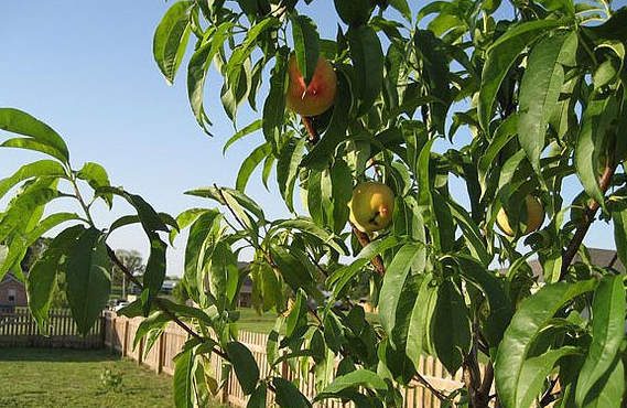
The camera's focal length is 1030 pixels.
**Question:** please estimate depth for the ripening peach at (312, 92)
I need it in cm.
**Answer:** Around 114.6 cm.

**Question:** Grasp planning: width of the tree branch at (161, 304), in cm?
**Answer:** Approximately 0.6 cm.

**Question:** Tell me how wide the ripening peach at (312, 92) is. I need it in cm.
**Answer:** Just about 6.1 cm.

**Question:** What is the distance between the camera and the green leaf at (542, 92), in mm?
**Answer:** Looks like 968 mm.

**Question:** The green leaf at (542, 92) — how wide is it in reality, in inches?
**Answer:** About 1.5 in.

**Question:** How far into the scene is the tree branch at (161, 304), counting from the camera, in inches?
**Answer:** It's 45.9 in away.

